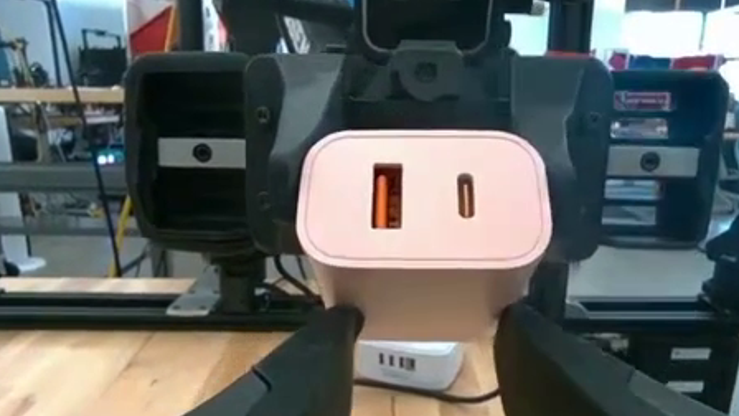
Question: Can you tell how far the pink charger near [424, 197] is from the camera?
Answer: about 0.096 meters

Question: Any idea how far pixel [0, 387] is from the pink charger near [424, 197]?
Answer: about 0.557 meters

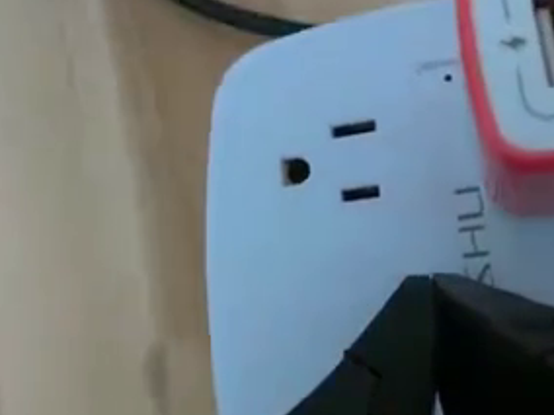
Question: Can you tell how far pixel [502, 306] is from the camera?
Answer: about 0.075 meters

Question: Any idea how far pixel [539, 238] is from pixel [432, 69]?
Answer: about 0.035 meters

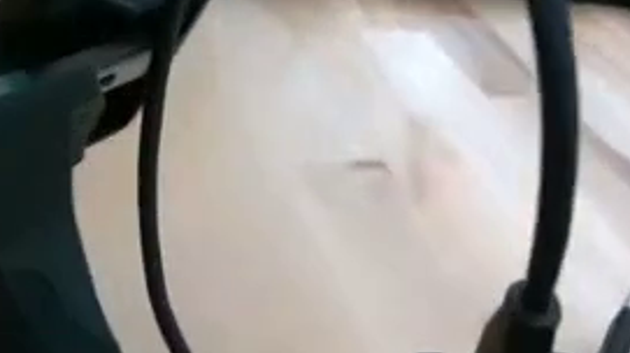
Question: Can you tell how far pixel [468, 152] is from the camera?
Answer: about 0.338 meters

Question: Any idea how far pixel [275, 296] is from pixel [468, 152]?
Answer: about 0.137 meters

